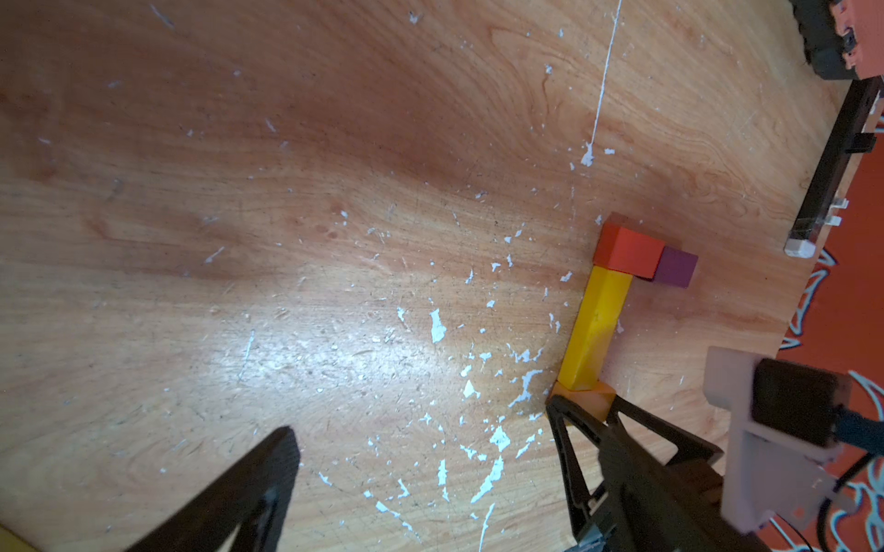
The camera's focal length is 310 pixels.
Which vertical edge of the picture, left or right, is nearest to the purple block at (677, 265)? Right
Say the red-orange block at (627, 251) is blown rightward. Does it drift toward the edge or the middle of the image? The edge
